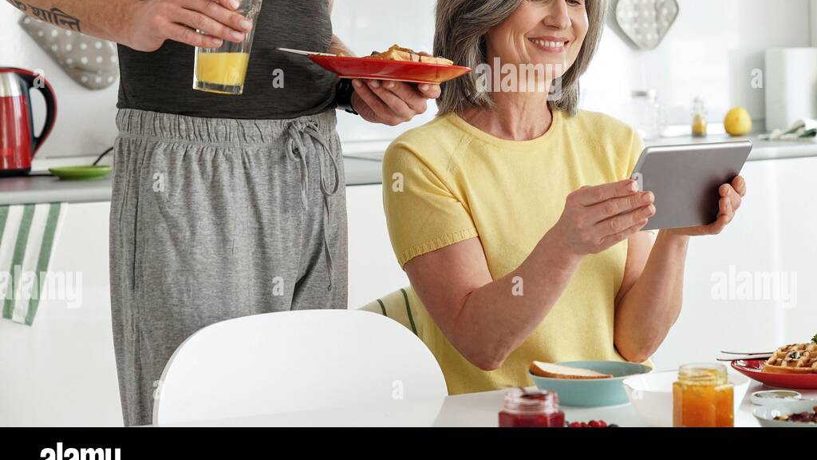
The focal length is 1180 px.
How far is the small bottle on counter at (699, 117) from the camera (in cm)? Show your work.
Edges: (698, 96), (698, 138)
True span ≈ 12.8 cm
Apparent span = 138 - 96 = 42 px
Depth = focal length × true span / apparent span = 1180 × 12.8 / 42 = 359.6 cm
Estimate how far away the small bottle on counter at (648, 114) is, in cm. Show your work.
Edges: (643, 90), (650, 140)
True span ≈ 15.5 cm
Apparent span = √((650 - 643)² + (140 - 90)²) = 50 px
Depth = focal length × true span / apparent span = 1180 × 15.5 / 50 = 365.8 cm
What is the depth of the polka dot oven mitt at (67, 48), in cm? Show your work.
Edges: (18, 24), (117, 56)
True span ≈ 25.8 cm
Apparent span = √((117 - 18)² + (56 - 24)²) = 104 px
Depth = focal length × true span / apparent span = 1180 × 25.8 / 104 = 292.7 cm
